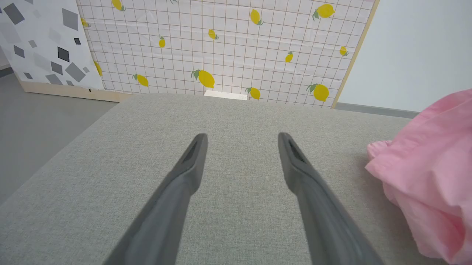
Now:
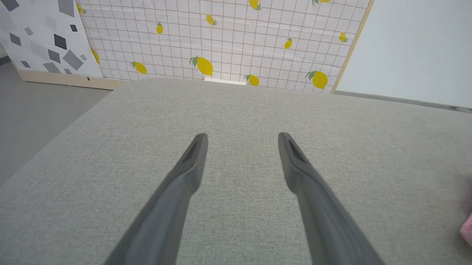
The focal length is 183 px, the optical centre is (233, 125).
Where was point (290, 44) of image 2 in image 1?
[291, 58]
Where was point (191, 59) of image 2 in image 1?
[192, 72]
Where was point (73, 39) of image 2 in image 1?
[76, 51]
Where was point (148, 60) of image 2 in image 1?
[150, 73]
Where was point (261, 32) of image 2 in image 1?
[262, 46]
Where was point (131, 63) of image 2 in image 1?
[133, 75]
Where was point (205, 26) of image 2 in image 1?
[207, 40]
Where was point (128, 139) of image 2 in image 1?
[128, 157]
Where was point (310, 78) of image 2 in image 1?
[311, 90]
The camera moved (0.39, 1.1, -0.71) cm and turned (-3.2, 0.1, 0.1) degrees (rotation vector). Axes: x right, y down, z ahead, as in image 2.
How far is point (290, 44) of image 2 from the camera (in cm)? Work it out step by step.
In image 1: (291, 58)
Lens distortion: small
Corrected for the turn = (291, 58) rotated by (3.2, -0.1, -0.1) degrees = (292, 46)
Disparity in x = 292 - 290 = 2 px, too small to triangulate
Depth ≈ 76.7 cm
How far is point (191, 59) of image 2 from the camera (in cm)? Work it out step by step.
In image 1: (192, 72)
Lens distortion: small
Corrected for the turn = (192, 72) rotated by (3.2, -0.1, -0.1) degrees = (191, 61)
Disparity in y = 61 - 59 = 2 px, too small to triangulate
Depth ≈ 83.8 cm
